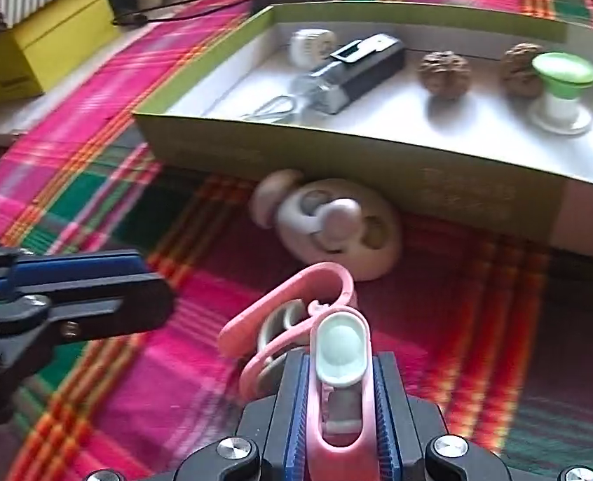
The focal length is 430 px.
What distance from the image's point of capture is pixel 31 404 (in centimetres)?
15.2

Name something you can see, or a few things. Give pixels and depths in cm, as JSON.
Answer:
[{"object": "white round gadget", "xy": [339, 227], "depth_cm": 14.4}, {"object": "pale green cap", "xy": [341, 358], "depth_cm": 11.0}, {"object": "yellow box", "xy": [38, 48], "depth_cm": 39.1}]

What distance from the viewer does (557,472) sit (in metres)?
0.093

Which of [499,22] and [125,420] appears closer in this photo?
[125,420]

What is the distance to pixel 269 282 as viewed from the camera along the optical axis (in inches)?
6.43

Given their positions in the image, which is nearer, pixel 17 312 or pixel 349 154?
pixel 17 312

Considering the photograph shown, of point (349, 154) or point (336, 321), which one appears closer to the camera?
point (336, 321)

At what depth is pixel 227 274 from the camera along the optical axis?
0.172 metres

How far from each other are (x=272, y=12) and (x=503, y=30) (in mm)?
161

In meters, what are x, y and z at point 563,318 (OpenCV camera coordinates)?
(0.089, 0.026, 0.123)

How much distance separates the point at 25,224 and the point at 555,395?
296mm

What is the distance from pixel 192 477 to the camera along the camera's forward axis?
0.069m

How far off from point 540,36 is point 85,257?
0.849 ft

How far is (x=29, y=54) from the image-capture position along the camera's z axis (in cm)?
38.3

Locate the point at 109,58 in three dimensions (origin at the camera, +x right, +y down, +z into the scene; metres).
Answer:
(-0.212, -0.203, 0.420)

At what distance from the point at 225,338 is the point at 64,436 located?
0.080 meters

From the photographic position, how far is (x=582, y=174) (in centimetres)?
15.9

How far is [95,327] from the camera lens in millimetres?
113
